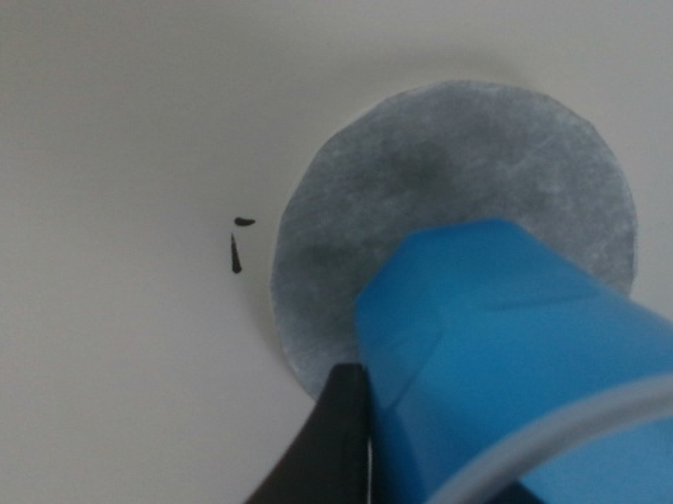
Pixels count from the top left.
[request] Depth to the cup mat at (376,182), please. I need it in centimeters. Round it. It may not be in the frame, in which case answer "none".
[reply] From the look of it, the cup mat at (376,182) is 13cm from the camera.
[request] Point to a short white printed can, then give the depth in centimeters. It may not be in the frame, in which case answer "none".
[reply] none
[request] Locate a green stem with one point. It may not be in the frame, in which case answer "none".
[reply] none
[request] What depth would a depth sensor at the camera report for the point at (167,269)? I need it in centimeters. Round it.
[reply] Relative to the camera, the point at (167,269) sits at a depth of 14cm.
